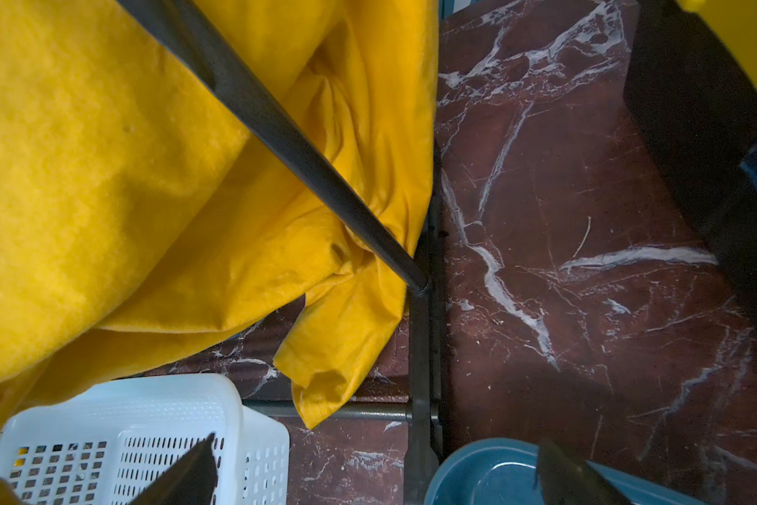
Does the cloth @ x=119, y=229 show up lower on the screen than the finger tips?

No.

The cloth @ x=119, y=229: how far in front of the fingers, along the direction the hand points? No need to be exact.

Roughly 3cm.

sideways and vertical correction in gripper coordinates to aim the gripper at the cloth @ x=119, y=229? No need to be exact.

Go 8cm to the left and 5cm up.

